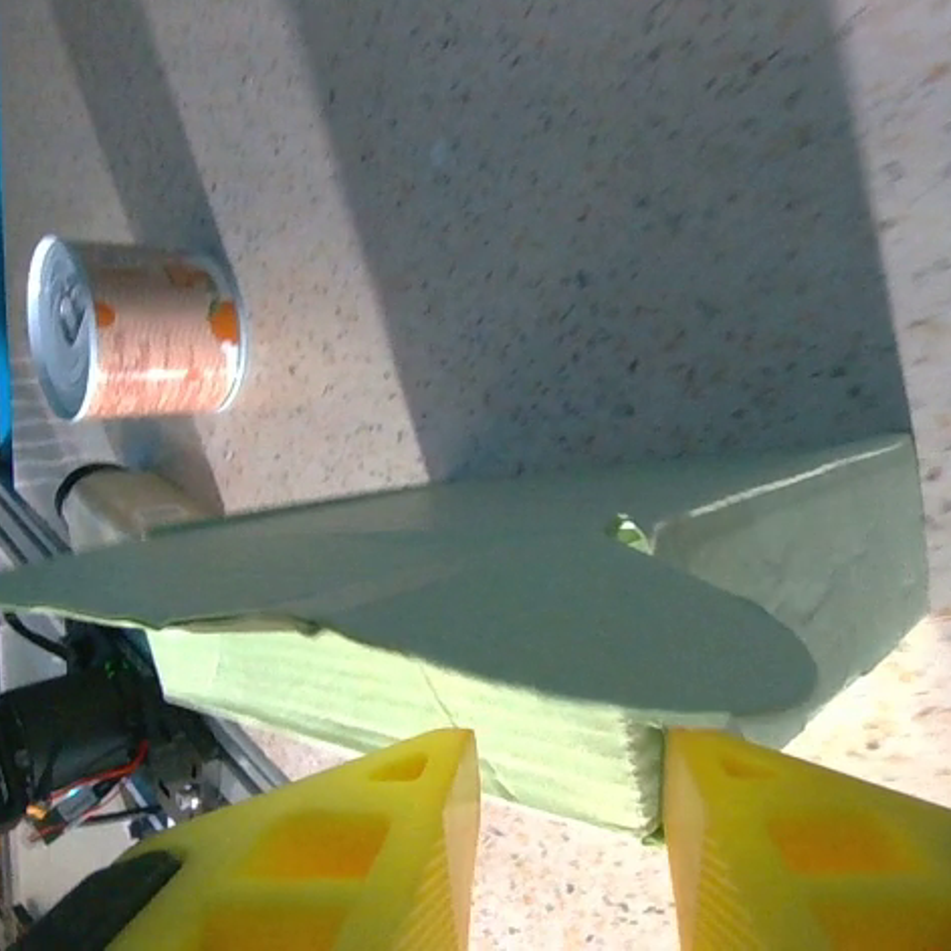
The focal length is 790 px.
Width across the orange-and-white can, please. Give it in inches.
approximately 3.7 inches

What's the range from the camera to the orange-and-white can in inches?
approximately 12.2 inches

